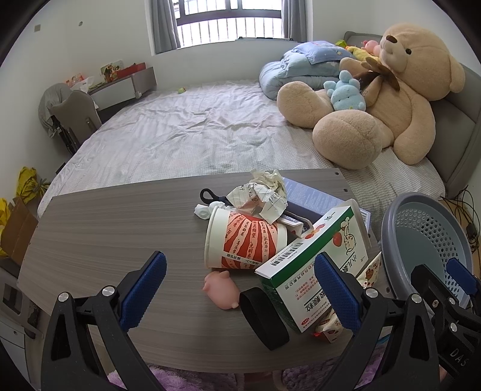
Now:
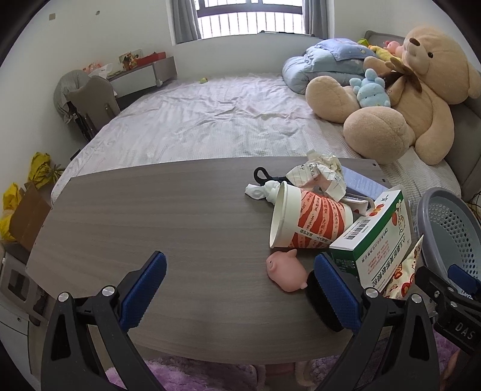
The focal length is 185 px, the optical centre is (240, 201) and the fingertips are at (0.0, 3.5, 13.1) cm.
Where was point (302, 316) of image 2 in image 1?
[240, 331]
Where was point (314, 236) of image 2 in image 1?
[243, 260]
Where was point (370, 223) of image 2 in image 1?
[301, 247]
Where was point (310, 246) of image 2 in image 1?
[242, 267]
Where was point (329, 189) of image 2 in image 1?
[262, 211]
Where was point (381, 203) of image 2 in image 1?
[323, 223]
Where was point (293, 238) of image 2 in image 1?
[222, 261]
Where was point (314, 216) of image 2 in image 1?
[240, 240]
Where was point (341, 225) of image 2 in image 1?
[272, 248]
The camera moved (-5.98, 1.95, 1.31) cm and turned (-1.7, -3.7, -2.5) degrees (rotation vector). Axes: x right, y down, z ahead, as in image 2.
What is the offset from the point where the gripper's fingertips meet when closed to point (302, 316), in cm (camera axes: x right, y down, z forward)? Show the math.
Same point in image 1: (240, 331)
Lens distortion: too large to triangulate
Depth by eye ≈ 15.5 cm
Right of the camera ≈ 6.4 cm
Down from the camera ≈ 11.8 cm
Offset = (right, down, depth) − fingertips = (6.4, 11.8, 15.5) − (0.0, 3.5, 13.1) = (6.4, 8.3, 2.4) cm
Between the fingers? no
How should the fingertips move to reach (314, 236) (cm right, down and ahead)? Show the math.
Same point in image 1: (243, 260)
Lens distortion: too large to triangulate
Depth by eye ≈ 16.7 cm
Right of the camera ≈ 7.2 cm
Down from the camera ≈ 3.4 cm
Offset = (right, down, depth) − fingertips = (7.2, 3.4, 16.7) − (0.0, 3.5, 13.1) = (7.2, -0.1, 3.6) cm
Between the fingers? no
